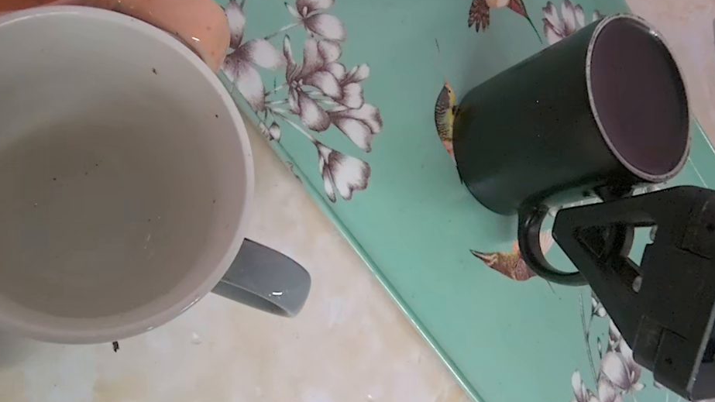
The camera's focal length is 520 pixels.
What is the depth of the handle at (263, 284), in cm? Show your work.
Physical size ≈ 1.9 cm
Opposite edges: (254, 307), (277, 252)
Apparent size = √((277 − 254)² + (307 − 252)²) = 60 px
Depth = focal length × physical size ÷ apparent size = 520 × 1.9 ÷ 60 = 16.5 cm
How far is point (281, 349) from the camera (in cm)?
24.8
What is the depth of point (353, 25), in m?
0.294
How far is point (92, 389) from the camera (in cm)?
20.9
